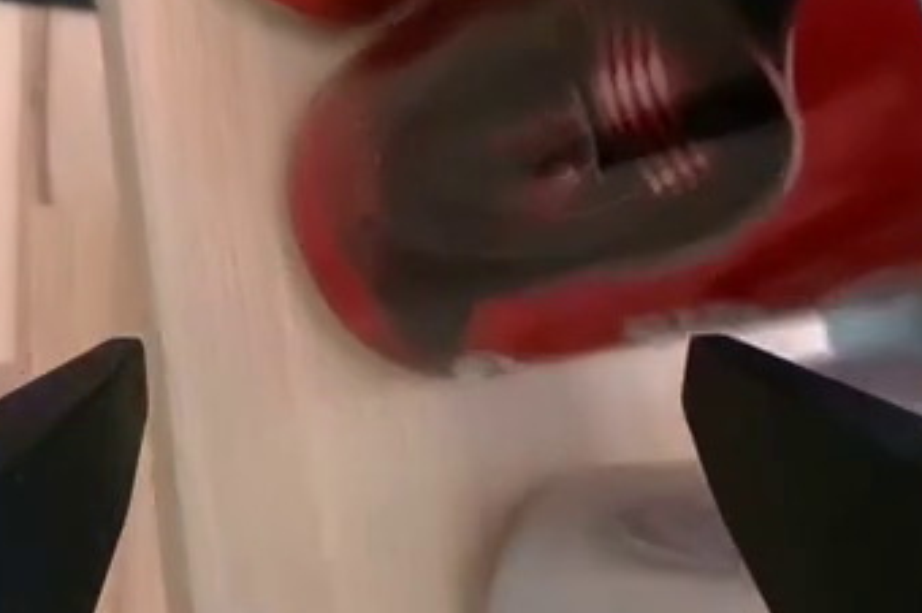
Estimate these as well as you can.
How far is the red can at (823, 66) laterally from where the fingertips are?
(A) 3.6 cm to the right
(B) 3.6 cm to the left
A
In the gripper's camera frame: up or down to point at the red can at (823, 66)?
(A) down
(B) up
B
